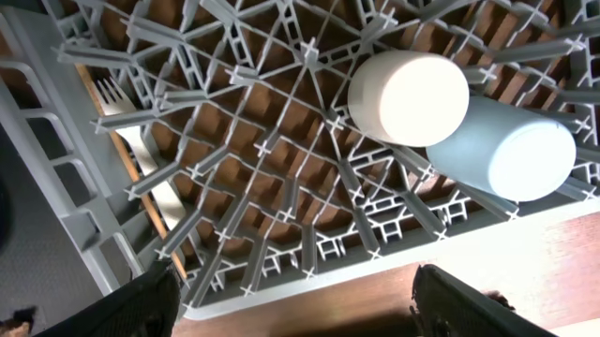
In the pointing direction, the distance still to close between the jaws and the fork is 19.9 cm.
Lining up the fingers on the cream cup at (407, 96) means moving them 6.8 cm to the right and 3.3 cm up.
Distance from the claw tips to the light-blue cup at (507, 149) is estimated at 17.6 cm.
In camera coordinates, the cream cup at (407, 96) has a depth of 19.0 cm.
In the photo, the fork is found to the left of the gripper.
